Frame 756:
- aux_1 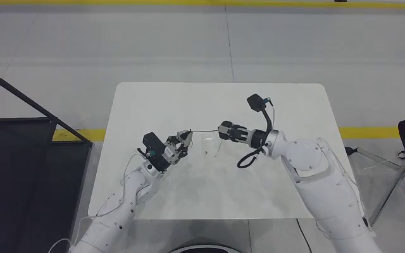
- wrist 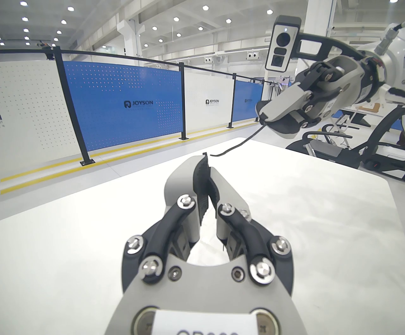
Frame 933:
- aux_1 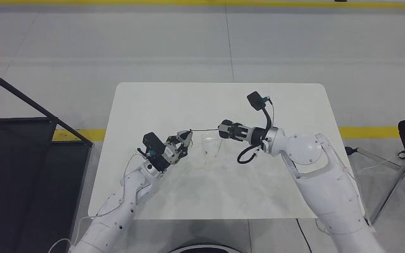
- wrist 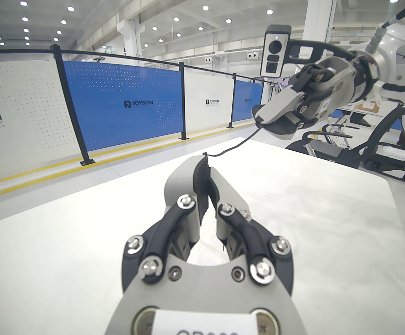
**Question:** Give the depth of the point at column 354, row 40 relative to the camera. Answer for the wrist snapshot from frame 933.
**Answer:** 3.48 metres

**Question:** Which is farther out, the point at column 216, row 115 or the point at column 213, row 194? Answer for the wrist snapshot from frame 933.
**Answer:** the point at column 216, row 115

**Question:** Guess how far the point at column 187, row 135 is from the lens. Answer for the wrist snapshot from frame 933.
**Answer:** 2.85 metres

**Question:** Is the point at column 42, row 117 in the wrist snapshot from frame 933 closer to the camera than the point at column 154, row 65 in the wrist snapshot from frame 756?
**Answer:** yes

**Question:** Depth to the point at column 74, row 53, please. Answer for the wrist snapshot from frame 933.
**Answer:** 1.41 metres

